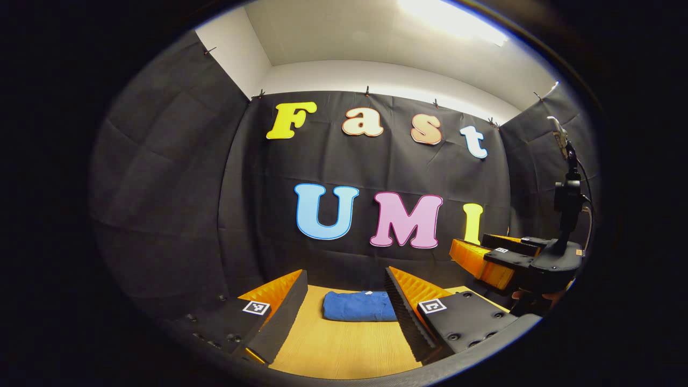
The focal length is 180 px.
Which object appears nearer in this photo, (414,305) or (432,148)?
(414,305)

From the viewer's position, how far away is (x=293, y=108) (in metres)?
0.86

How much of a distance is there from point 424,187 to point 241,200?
0.95 metres

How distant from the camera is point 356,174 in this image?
2.636 feet

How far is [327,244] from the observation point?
789 mm

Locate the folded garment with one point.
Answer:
[359,306]

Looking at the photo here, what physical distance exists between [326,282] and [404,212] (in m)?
0.56

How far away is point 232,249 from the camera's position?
0.79 meters

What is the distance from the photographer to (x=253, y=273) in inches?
32.44

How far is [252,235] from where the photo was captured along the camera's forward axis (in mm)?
840

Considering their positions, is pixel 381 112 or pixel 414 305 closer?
pixel 414 305

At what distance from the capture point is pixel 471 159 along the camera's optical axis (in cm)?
67.6

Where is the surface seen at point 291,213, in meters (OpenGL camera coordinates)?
(-0.255, -0.080, -0.820)

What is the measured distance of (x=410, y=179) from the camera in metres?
0.73

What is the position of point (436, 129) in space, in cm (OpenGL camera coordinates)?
(49.8, 41.8, -74.1)

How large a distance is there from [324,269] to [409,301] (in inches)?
31.19

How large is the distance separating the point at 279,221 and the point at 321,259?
0.999 feet
